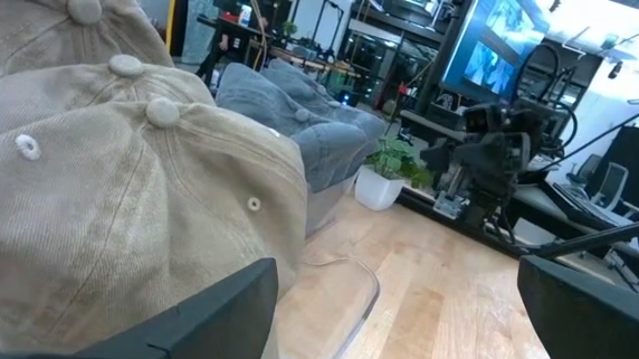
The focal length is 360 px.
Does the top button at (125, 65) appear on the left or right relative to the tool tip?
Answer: Left
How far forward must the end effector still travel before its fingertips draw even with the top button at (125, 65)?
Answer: Approximately 115 mm
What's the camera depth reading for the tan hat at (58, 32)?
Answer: Approximately 183 mm
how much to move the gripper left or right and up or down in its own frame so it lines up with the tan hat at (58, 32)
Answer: Left by 164 mm and up by 75 mm
